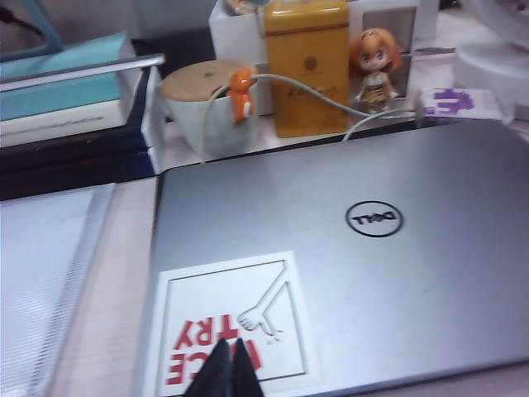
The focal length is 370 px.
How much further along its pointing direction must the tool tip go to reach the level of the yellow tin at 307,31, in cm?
33.7cm from the fingertips.
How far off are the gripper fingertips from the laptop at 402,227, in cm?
19.6cm from the fingertips.
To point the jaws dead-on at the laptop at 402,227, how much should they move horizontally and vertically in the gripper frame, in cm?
It's 9.9cm to the right and 7.3cm down.
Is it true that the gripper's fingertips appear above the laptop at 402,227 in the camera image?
No.
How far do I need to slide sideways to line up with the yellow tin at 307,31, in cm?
Something like 4.0cm to the right.
